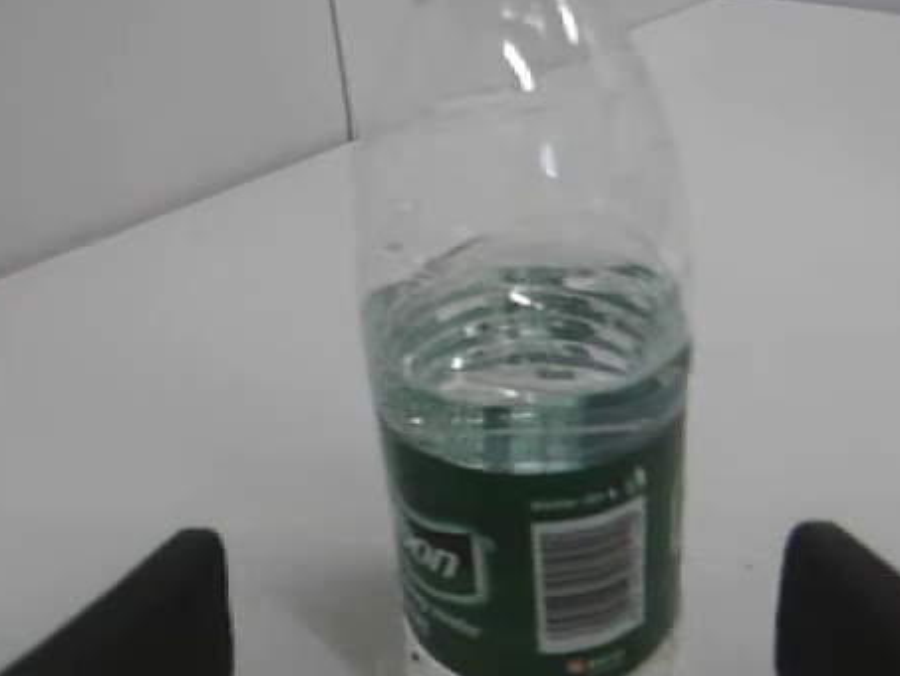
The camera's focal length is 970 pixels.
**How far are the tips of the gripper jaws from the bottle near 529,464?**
Approx. 40mm.

